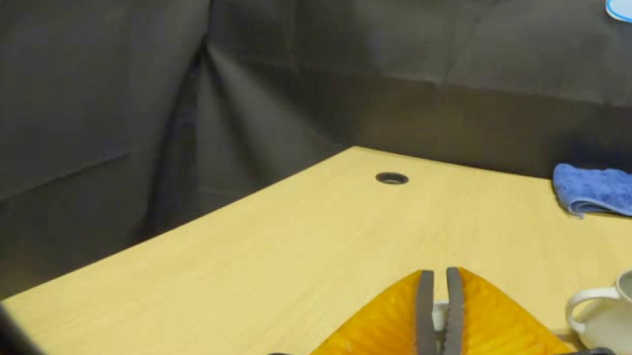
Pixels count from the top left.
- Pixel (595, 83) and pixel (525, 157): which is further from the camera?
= pixel (525, 157)
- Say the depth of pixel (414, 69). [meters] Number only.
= 0.614
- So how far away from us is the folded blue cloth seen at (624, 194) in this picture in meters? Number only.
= 0.388
